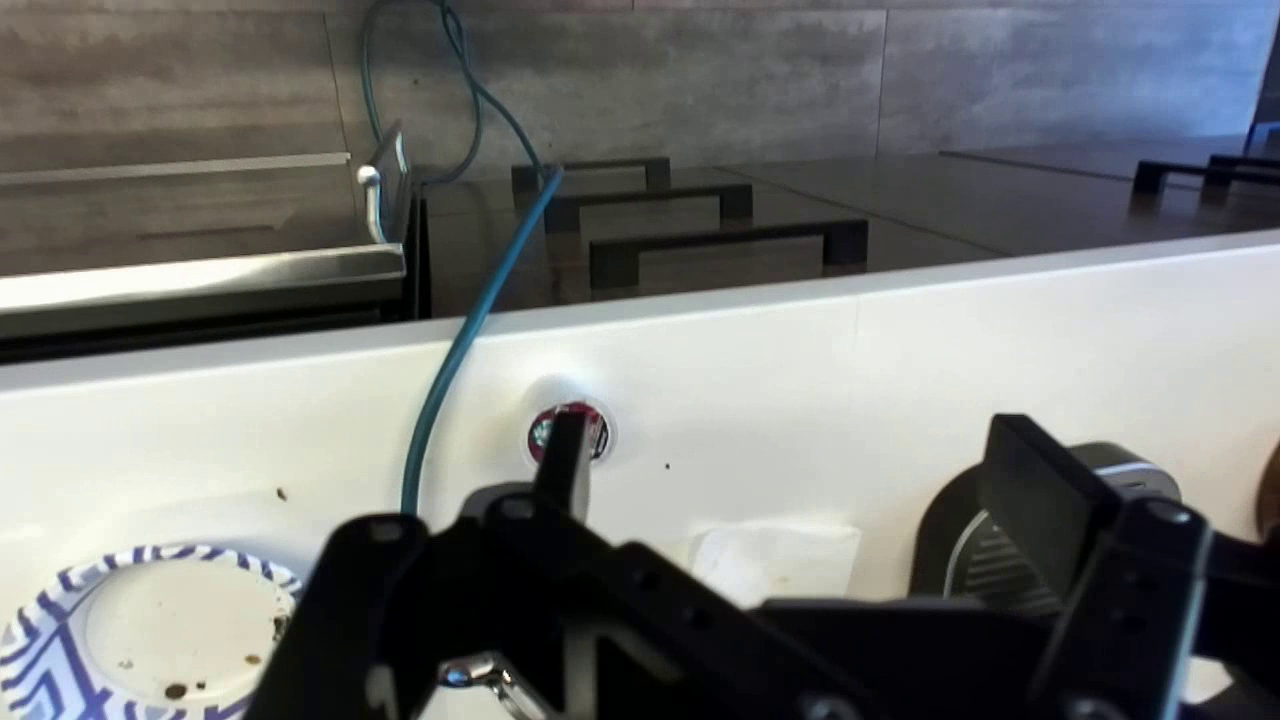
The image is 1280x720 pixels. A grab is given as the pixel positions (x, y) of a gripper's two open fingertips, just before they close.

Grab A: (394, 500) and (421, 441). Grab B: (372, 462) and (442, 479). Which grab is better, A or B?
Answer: B

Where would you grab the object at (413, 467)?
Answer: [[400, 396], [454, 412]]

